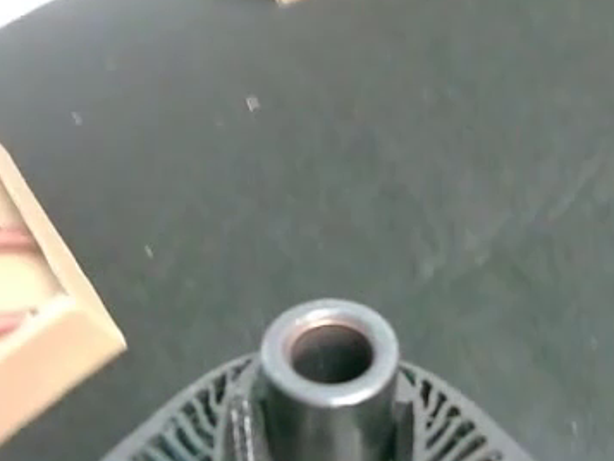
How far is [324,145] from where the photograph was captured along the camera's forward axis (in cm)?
35.9

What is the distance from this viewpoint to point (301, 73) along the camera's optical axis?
0.388 metres

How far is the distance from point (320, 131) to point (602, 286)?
14.7cm

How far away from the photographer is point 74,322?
298 mm

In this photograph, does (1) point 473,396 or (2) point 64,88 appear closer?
(1) point 473,396

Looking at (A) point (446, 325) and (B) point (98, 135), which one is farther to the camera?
(B) point (98, 135)

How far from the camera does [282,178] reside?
0.356 metres

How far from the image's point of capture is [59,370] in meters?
0.312

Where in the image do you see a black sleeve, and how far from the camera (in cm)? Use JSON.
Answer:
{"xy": [325, 444], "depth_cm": 11.7}

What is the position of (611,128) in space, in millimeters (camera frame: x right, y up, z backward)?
(126, 42, -319)

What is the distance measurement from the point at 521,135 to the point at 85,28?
26.2cm

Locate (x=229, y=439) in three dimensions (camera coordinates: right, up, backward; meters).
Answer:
(-0.011, -0.030, -0.114)

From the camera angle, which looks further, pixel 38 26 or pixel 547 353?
pixel 38 26

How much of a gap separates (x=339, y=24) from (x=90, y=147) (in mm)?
140

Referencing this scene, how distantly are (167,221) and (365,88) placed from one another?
112 mm

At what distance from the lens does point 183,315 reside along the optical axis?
0.330 metres

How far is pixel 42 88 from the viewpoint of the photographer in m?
0.437

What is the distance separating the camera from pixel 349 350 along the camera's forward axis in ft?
0.410
